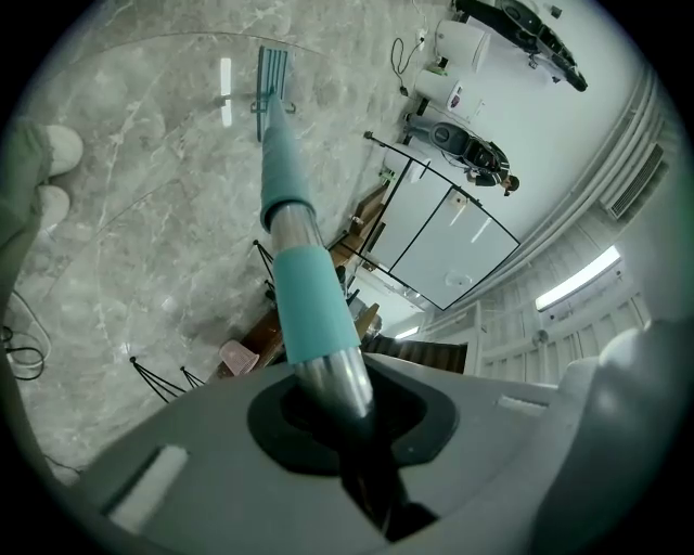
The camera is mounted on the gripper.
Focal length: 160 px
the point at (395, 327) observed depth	4.73 m
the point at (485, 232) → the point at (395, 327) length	4.00 m
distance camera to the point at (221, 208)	0.53 m
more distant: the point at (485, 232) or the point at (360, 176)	The point at (360, 176)
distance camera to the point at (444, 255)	1.59 m
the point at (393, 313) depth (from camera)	4.46 m
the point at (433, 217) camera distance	1.44 m
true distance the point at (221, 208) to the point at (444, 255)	1.86 m
